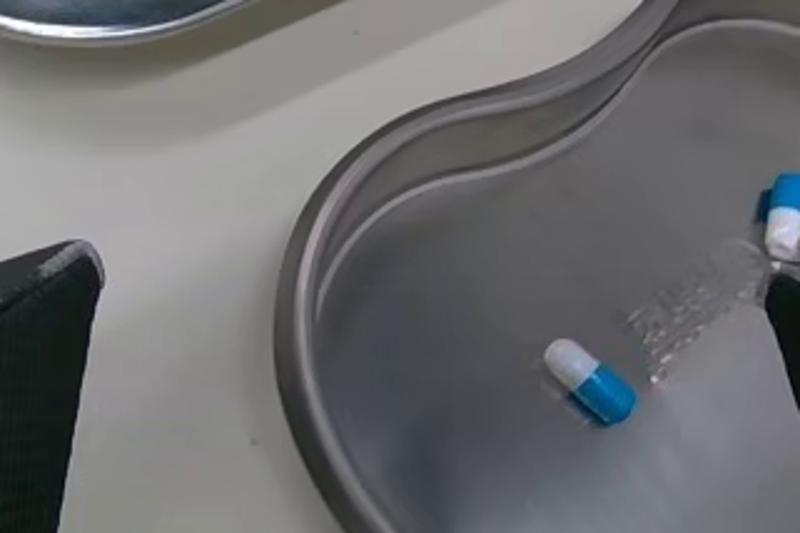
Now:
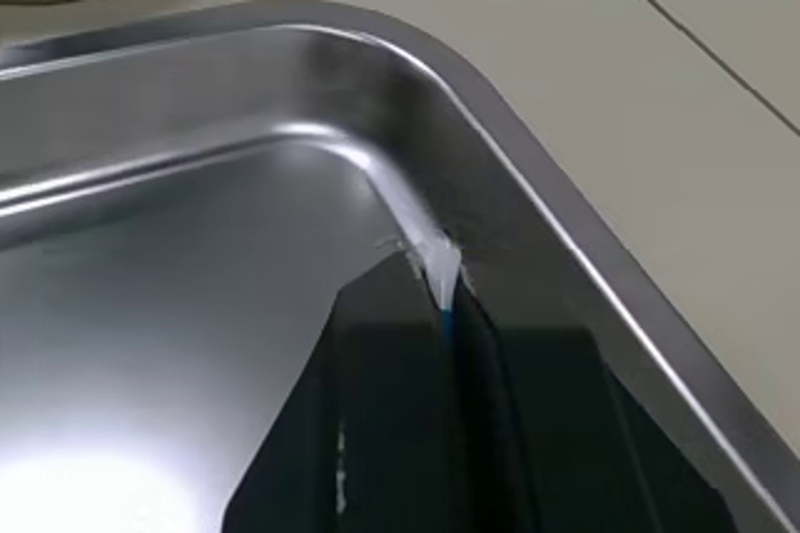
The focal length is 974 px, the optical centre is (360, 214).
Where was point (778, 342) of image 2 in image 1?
out of view
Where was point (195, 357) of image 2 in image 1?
out of view
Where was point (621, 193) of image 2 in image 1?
out of view
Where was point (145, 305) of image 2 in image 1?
out of view
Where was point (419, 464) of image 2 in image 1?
on the gripper
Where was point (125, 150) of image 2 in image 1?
out of view
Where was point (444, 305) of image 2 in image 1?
on the gripper
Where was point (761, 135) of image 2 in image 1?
out of view
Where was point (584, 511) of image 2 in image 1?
on the gripper
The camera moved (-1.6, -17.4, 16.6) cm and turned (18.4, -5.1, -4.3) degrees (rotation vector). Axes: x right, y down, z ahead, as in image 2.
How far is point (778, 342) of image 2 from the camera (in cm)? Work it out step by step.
In image 1: out of view, so can't triangulate
Depth by eye ≈ 22.0 cm
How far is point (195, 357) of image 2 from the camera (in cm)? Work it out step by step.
In image 1: out of view, so can't triangulate
Depth by eye ≈ 19.5 cm
